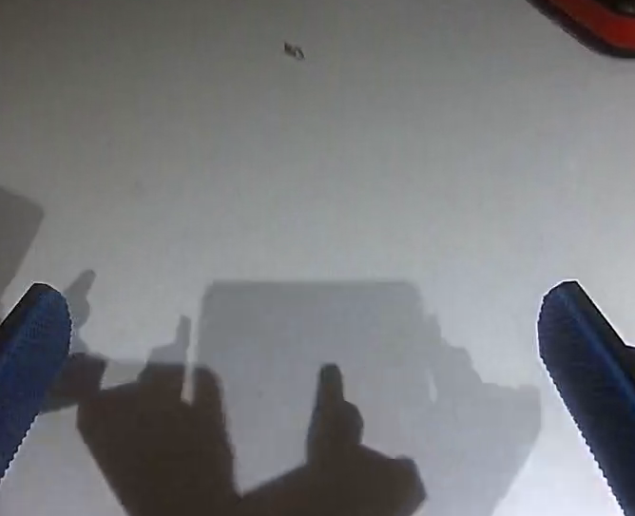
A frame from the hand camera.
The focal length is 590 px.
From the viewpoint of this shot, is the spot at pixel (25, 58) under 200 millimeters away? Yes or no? no
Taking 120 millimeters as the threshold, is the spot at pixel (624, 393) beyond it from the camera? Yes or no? no
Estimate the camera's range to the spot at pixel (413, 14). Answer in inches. 15.4 inches
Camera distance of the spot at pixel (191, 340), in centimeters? 26.3 centimeters
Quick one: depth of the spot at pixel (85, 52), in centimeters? 36.7 centimeters
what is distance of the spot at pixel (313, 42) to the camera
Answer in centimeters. 37.2 centimeters
